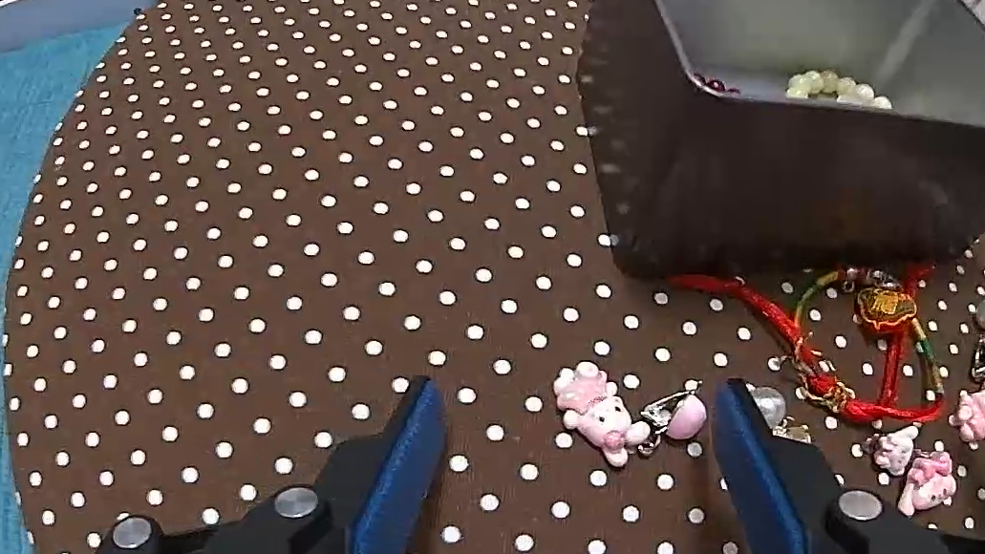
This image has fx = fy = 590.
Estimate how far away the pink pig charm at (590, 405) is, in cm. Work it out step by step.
True span: about 2.5 cm
Opposite edges: (560, 375), (633, 448)
Span in the image = sqrt((633 - 560)^2 + (448 - 375)^2) = 103 px
Distance = focal length * true span / span in the image = 590 * 2.5 / 103 = 14.3 cm
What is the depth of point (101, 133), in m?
0.160
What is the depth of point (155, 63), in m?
0.184
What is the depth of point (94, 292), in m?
0.129
